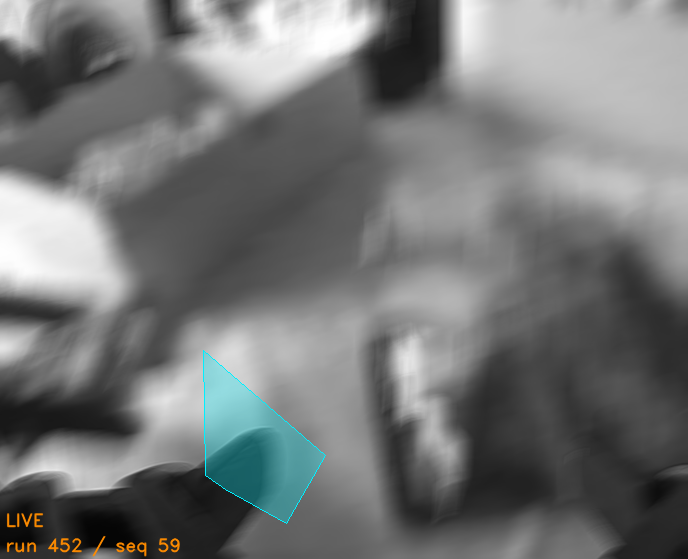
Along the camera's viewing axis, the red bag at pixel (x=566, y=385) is 18.7 centimeters out.
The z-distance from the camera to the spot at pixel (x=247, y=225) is 30.3 centimeters.
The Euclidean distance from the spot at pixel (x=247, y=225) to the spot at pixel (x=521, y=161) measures 17.1 centimeters.
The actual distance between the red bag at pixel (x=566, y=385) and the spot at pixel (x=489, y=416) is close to 3.0 centimeters.
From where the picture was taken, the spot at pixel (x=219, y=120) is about 38.9 centimeters away.
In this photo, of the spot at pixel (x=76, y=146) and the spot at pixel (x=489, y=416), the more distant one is the spot at pixel (x=76, y=146).
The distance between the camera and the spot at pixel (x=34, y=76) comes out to 117.4 centimeters.
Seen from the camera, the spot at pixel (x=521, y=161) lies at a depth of 34.1 centimeters.
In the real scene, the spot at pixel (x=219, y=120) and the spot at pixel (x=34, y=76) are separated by 109.3 centimeters, point to point.
